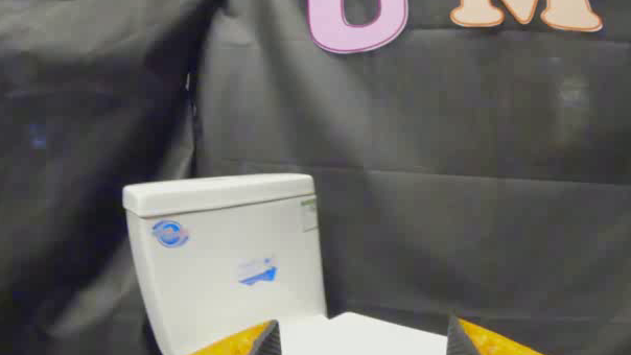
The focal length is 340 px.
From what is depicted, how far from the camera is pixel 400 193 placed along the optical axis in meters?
0.73

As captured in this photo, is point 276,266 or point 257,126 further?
point 257,126

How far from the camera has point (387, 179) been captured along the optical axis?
0.75 meters

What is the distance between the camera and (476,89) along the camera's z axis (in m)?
0.64

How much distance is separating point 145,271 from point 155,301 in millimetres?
50

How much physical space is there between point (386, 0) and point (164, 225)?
27.97 inches

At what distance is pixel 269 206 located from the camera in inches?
22.37

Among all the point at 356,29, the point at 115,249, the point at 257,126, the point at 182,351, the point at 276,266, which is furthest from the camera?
the point at 257,126

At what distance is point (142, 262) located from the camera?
17.21 inches

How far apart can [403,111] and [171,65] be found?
2.077 ft

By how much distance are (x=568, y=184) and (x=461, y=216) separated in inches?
9.88

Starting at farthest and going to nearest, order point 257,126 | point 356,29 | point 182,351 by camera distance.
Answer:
point 257,126, point 356,29, point 182,351

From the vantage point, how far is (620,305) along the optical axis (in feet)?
1.60

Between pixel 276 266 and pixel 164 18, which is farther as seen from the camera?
pixel 164 18

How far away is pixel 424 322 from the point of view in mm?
707

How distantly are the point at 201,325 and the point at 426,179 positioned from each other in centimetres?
54.9

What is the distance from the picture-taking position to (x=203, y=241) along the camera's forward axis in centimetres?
47.9

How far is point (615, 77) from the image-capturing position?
19.12 inches

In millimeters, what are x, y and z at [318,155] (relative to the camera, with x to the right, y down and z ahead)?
(5, -62, 820)

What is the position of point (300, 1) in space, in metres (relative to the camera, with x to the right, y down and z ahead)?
(-0.062, -0.553, 0.828)

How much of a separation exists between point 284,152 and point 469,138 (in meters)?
0.45

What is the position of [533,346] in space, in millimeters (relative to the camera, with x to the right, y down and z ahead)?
(485, 447, 577)

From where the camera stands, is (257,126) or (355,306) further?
(257,126)
